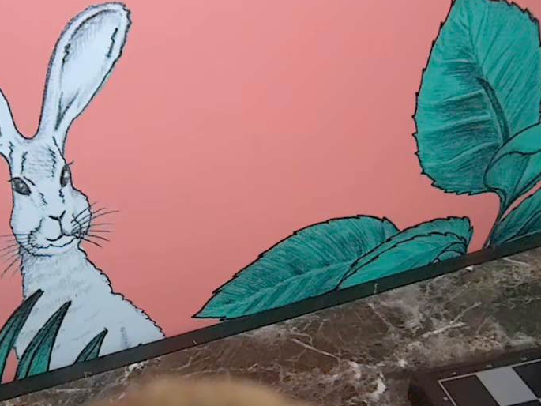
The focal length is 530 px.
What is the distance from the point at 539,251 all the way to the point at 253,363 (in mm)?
364

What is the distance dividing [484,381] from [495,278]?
0.181 m

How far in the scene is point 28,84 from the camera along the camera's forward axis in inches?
14.56

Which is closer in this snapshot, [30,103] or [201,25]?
[30,103]

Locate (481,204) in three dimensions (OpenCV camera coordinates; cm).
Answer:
(23.3, 0.6, 64.1)

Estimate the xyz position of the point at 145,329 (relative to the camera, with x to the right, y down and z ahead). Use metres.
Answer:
(-0.127, 0.119, 0.509)

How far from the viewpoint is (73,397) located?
0.427m

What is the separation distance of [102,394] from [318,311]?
0.224m

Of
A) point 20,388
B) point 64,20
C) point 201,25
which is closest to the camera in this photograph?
point 64,20

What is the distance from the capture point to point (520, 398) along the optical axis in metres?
0.423

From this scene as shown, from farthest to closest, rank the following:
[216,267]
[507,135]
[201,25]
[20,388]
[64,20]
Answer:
[507,135], [216,267], [20,388], [201,25], [64,20]

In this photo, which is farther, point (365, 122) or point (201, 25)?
point (365, 122)

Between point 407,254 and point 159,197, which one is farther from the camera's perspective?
point 407,254

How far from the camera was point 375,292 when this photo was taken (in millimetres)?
574

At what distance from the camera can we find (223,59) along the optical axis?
1.410ft

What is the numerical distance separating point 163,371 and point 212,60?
0.251 meters

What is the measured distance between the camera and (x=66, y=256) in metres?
0.438

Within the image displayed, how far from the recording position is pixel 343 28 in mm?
466

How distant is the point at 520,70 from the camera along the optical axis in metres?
0.575

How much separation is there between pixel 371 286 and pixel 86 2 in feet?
1.294

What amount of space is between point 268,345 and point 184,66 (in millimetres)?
244

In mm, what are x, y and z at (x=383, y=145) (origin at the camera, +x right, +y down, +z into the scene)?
(104, -49, 541)

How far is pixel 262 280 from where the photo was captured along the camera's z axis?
55.0cm
